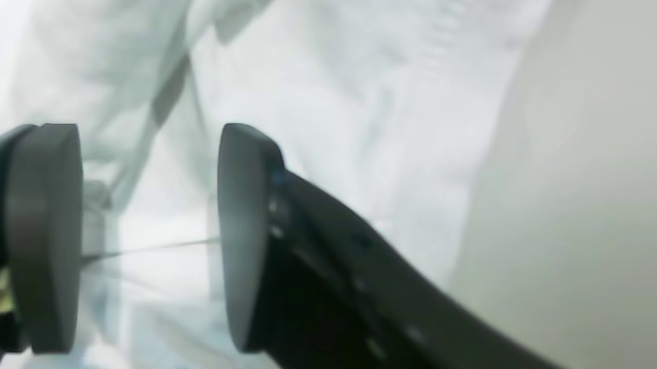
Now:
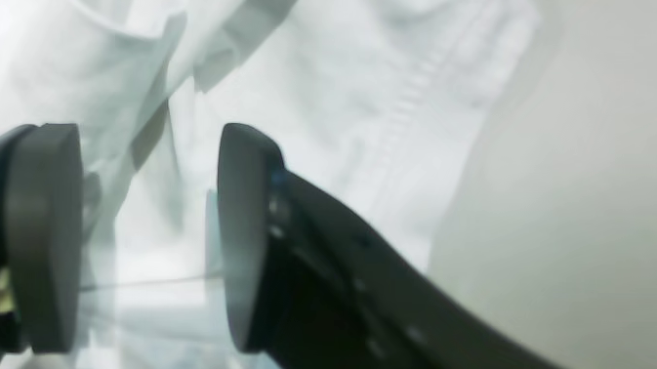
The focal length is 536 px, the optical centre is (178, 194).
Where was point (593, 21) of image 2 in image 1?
out of view
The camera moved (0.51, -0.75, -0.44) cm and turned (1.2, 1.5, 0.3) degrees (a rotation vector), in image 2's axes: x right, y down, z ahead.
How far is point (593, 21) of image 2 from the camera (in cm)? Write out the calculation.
In image 1: out of view, so can't triangulate
Depth by eye ≈ 18.6 cm
